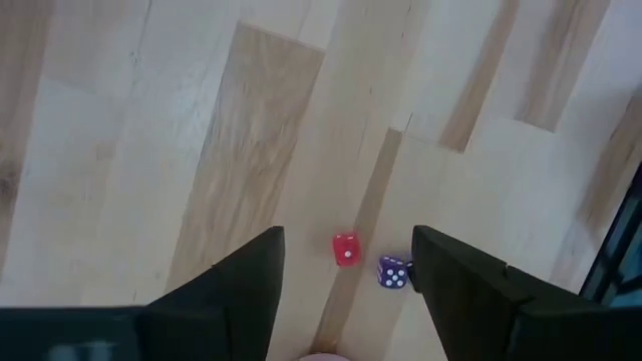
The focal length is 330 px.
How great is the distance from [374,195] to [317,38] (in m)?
0.086

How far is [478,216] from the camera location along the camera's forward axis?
0.181m

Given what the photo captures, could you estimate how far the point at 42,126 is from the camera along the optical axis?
0.165 meters

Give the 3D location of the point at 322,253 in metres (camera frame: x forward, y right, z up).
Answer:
(0.181, 0.000, -0.039)

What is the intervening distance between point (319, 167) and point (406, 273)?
0.242 ft

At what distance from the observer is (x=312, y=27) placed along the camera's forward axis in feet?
0.531

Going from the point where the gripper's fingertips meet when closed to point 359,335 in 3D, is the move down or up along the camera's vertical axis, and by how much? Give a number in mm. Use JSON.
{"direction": "down", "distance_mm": 70}

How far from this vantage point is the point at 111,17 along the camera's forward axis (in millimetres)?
158

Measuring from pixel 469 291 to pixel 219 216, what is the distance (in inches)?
5.37

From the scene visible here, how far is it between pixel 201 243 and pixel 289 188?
58 millimetres

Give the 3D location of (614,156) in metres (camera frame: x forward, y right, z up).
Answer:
(0.178, 0.161, 0.015)

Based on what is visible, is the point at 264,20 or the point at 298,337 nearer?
the point at 264,20

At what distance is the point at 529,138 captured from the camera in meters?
0.175

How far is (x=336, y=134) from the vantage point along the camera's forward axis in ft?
0.561

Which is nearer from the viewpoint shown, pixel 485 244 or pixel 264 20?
pixel 264 20

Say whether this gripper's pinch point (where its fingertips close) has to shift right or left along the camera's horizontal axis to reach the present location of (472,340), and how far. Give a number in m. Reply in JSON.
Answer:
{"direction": "right", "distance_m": 0.024}

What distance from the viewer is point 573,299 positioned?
60mm

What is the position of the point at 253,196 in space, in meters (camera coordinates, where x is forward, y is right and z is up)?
(0.175, -0.037, -0.007)

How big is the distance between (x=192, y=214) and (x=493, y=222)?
16.7cm

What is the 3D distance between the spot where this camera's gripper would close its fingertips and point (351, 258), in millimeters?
66

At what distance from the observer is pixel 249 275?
0.070 m

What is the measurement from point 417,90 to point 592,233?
0.433 ft

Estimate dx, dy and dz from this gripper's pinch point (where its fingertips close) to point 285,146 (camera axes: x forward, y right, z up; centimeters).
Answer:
(6.1, -3.0, 3.8)

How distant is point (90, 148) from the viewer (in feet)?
0.551

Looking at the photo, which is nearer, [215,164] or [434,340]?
[215,164]
